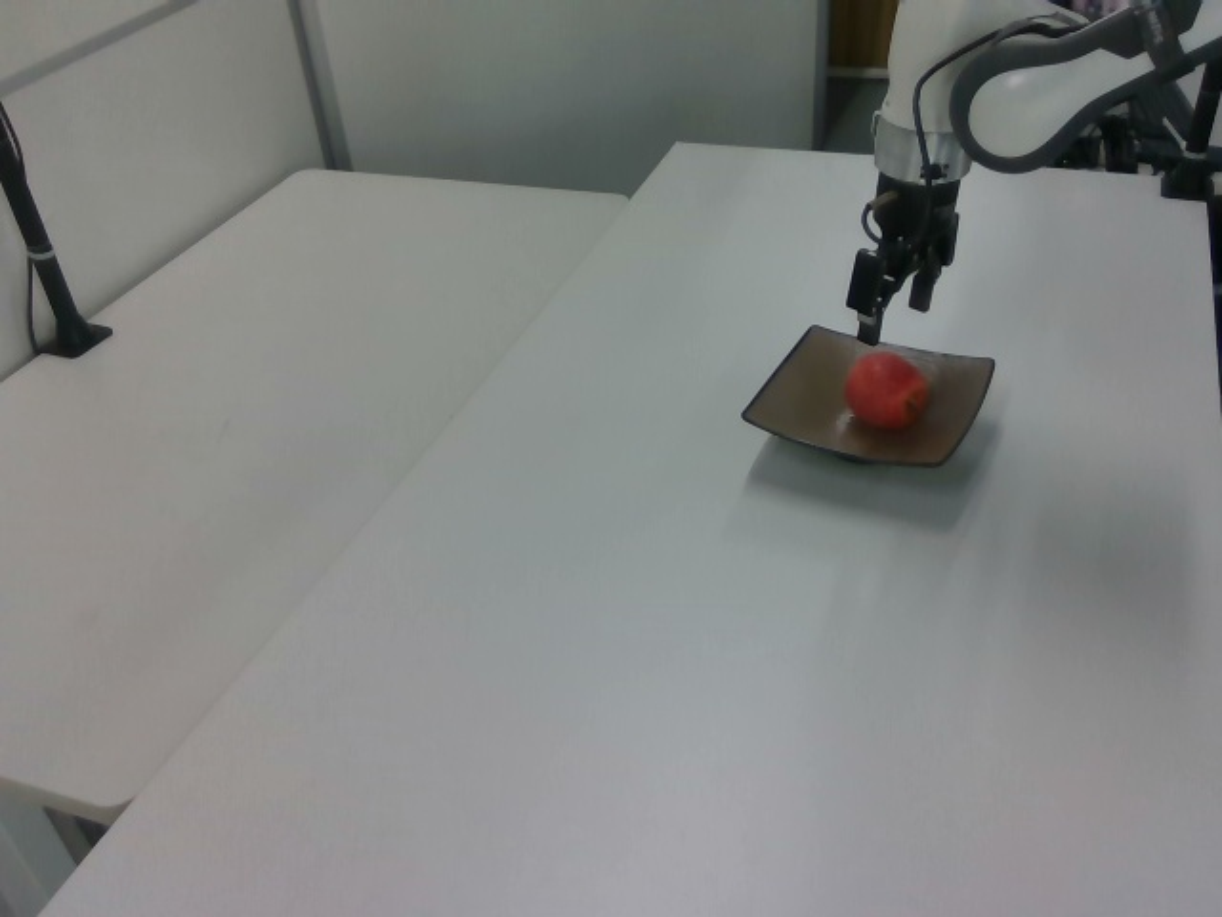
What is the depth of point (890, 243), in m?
1.098
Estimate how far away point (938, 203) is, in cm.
106.7
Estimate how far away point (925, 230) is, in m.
1.081
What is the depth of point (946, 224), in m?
1.087
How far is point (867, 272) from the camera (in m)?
1.092
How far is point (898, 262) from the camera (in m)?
1.108
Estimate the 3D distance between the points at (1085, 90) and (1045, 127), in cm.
3.7
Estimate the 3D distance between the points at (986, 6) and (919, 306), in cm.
32.7
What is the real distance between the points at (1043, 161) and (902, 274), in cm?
21.2
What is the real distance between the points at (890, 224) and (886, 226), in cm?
0.5
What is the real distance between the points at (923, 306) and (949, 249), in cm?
6.4
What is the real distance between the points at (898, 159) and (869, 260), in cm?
9.5
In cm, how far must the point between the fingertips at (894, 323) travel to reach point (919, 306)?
4.3
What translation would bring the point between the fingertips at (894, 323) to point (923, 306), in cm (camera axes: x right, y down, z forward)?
3.4, -2.0, 1.9
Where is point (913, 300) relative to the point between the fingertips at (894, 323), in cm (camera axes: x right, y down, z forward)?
2.6, -2.7, 2.4
